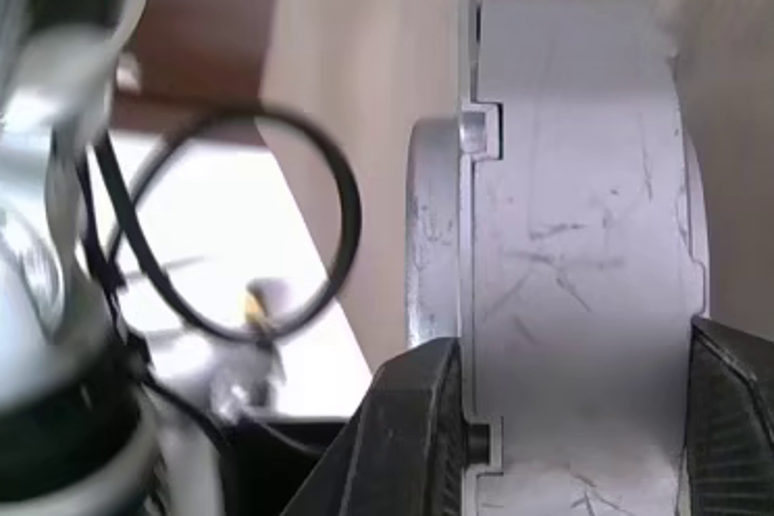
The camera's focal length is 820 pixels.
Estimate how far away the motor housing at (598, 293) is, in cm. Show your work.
Real size ≈ 3.6 cm
Opposite edges: (408, 293), (708, 293)
Size in pixels = 708 − 408 = 300 px
Distance = focal length × real size ÷ size in pixels = 820 × 3.6 ÷ 300 = 9.8 cm
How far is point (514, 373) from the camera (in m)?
0.09
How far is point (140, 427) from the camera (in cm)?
25.5
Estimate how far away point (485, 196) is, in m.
0.09
